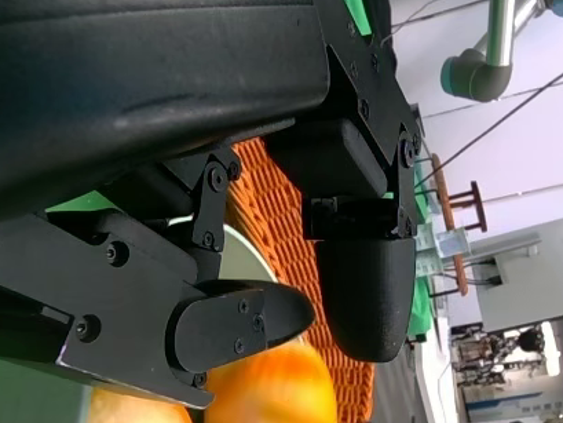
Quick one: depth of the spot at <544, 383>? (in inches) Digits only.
185.8
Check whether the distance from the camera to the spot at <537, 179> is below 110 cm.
no
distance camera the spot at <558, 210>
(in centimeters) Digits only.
200.9
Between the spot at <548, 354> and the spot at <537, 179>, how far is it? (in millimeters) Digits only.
3314
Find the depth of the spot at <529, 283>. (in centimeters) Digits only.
142.6
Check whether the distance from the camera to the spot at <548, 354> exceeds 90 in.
yes
